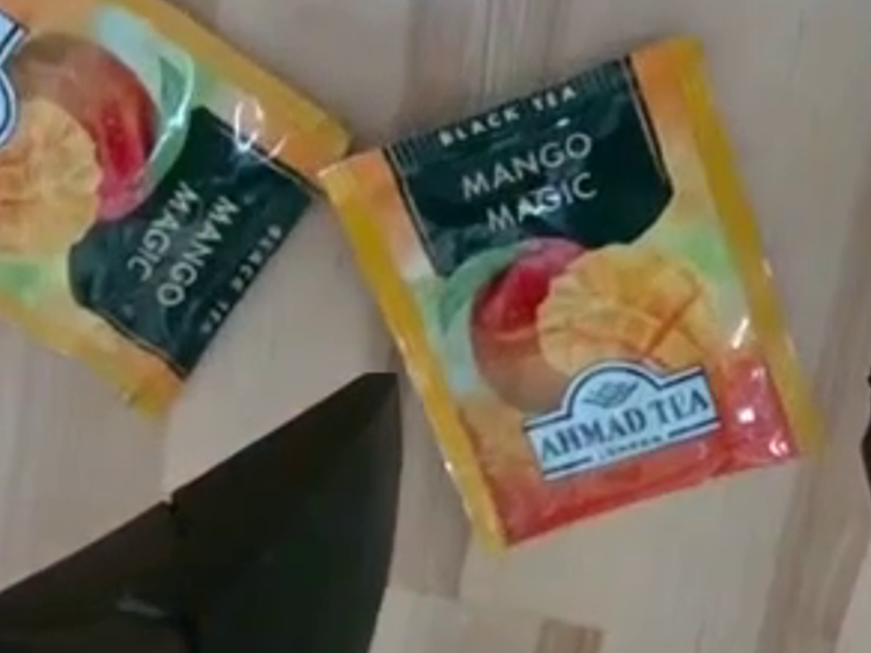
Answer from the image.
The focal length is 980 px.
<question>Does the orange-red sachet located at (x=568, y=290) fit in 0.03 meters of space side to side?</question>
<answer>no</answer>
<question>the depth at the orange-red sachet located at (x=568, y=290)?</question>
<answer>about 166 millimeters</answer>
